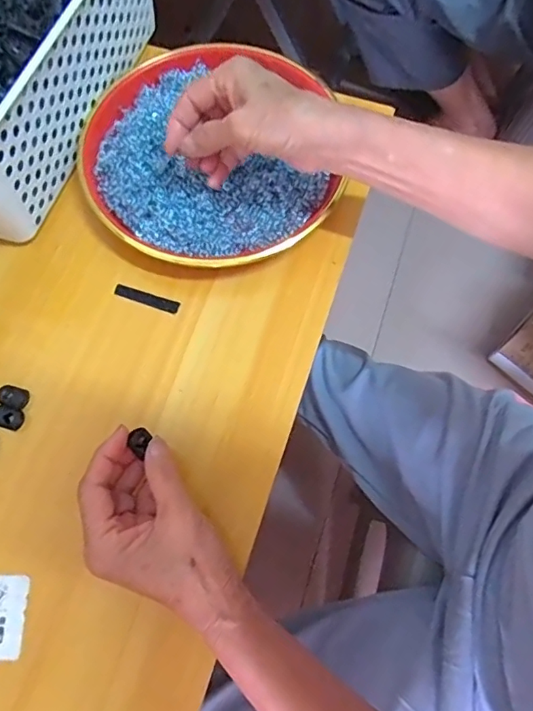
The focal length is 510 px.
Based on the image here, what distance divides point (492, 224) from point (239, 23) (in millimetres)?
745

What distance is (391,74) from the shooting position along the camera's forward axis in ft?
2.835

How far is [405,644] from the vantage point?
453mm

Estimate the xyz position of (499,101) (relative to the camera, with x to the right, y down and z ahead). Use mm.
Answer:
(460, -501, 1004)

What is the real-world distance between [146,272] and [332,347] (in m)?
0.291

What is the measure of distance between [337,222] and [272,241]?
64mm

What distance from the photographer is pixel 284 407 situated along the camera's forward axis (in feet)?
1.227

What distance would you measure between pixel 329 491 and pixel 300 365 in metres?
0.501

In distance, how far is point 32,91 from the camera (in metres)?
0.352

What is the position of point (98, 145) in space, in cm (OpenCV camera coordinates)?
(-14.2, -17.8, 43.1)

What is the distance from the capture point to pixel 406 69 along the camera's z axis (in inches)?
32.63

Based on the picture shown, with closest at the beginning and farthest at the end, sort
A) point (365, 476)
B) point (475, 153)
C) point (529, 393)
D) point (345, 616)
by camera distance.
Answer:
point (475, 153)
point (345, 616)
point (365, 476)
point (529, 393)

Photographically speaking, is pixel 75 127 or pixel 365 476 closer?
pixel 75 127

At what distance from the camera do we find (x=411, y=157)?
332 millimetres

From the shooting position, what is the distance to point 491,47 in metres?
0.709

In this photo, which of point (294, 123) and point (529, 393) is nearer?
point (294, 123)

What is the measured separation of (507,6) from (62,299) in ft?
2.189

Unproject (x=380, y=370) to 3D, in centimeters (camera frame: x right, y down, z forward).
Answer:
(13.4, 1.7, 59.6)

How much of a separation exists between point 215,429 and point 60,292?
0.170 m

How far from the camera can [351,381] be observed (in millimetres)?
599

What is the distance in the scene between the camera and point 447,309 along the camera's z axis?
90.6cm

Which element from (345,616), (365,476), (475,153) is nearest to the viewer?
(475,153)

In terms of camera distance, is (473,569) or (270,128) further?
(473,569)
